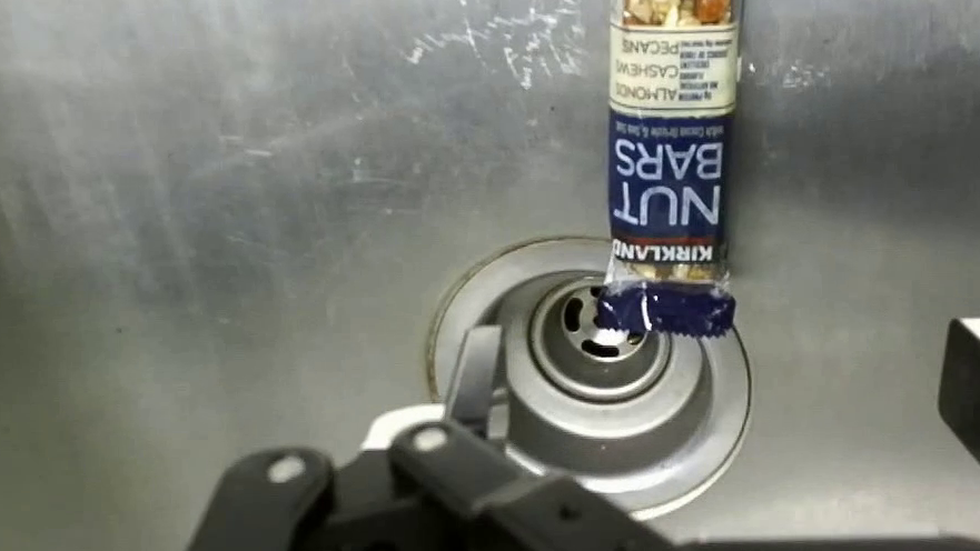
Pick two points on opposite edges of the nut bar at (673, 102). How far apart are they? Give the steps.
Real span: about 3.4 cm
Endpoints: (608, 100), (735, 104)
Apparent span = sqrt((735 - 608)^2 + (104 - 100)^2) = 127 px
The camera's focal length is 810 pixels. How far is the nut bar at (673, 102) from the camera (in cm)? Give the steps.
Distance = focal length * real span / apparent span = 810 * 3.4 / 127 = 21.7 cm
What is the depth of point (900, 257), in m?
0.24
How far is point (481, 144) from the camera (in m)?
0.25
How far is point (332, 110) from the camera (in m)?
0.25
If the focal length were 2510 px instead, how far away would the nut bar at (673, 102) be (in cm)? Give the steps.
Distance = focal length * real span / apparent span = 2510 * 3.4 / 127 = 67.2 cm
